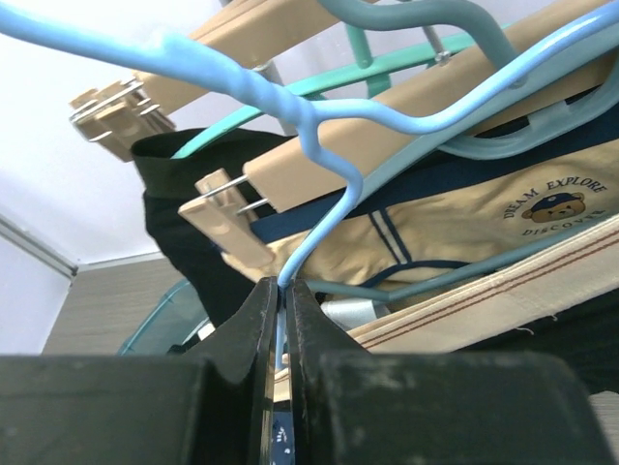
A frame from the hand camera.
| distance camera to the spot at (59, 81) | 22.8 inches |
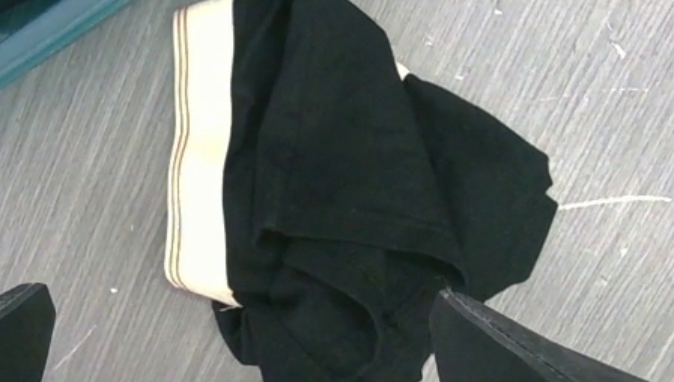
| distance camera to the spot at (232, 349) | 12.2 inches |
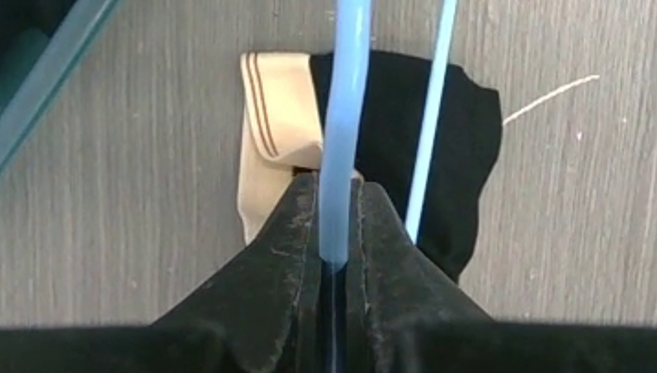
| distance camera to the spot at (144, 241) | 16.9 inches |
